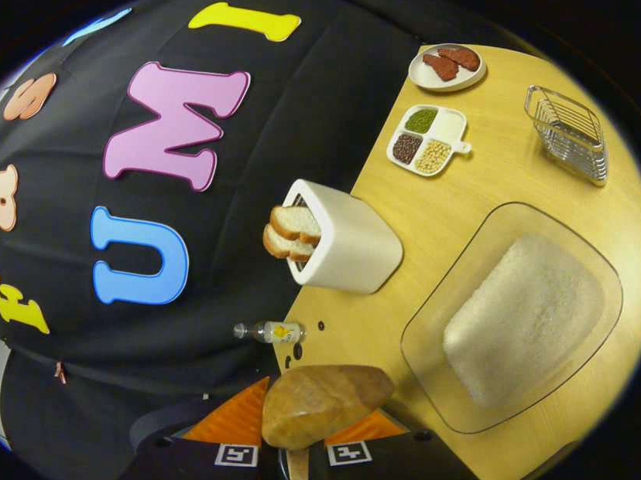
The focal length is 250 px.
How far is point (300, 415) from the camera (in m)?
0.075
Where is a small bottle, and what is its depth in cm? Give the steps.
Position in the image: (272, 331)
Edges: (233, 332), (305, 332)
Apparent size = 305 - 233 = 72 px
Actual size: about 18.3 cm
Distance from the camera = focal length * actual size / apparent size = 250 * 18.3 / 72 = 63.5 cm
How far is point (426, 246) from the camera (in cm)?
35.5
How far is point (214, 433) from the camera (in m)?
0.074
